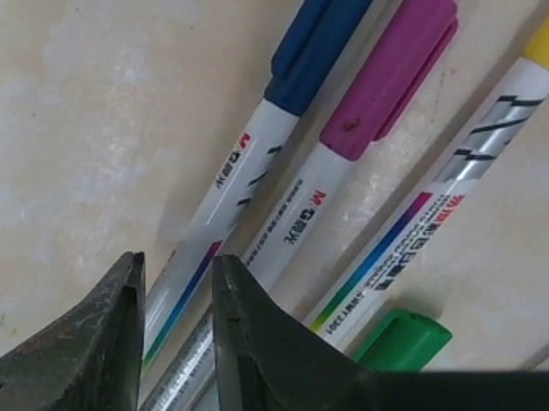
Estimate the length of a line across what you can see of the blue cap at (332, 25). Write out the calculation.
Actual size ≈ 1.3 cm
Opposite edges: (301, 8), (350, 36)
Apparent size = √((350 - 301)² + (36 - 8)²) = 56 px
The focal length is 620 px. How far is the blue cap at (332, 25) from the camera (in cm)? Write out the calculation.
Distance from the camera = focal length · actual size / apparent size = 620 · 1.3 / 56 = 14.4 cm
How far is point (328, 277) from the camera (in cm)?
16.1
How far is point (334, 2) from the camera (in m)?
0.134
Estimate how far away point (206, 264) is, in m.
0.155
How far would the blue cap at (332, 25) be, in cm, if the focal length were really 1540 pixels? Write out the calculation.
Distance from the camera = focal length · actual size / apparent size = 1540 · 1.3 / 56 = 35.8 cm
